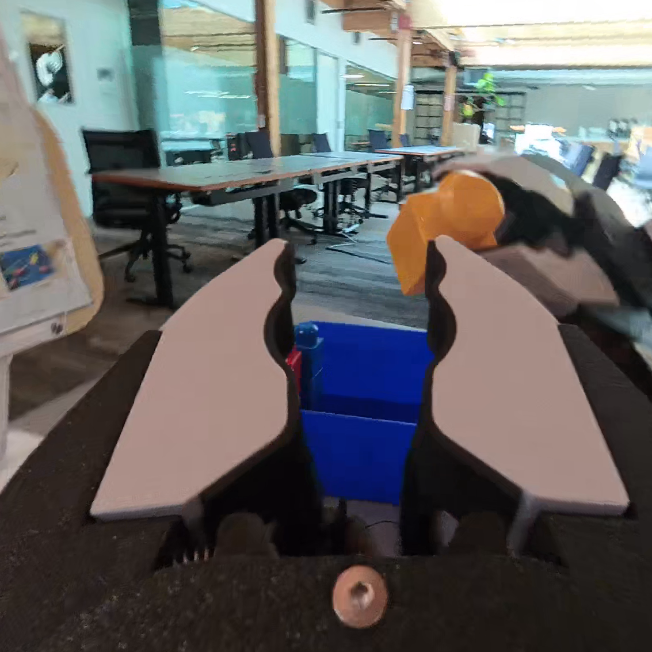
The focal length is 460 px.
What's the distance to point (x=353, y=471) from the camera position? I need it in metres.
Approx. 0.461 metres.
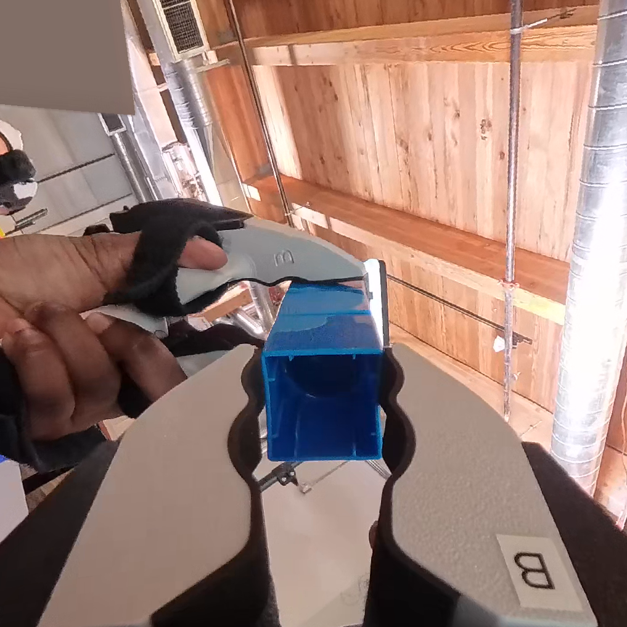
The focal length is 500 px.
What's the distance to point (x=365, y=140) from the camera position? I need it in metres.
Approx. 4.129 metres.
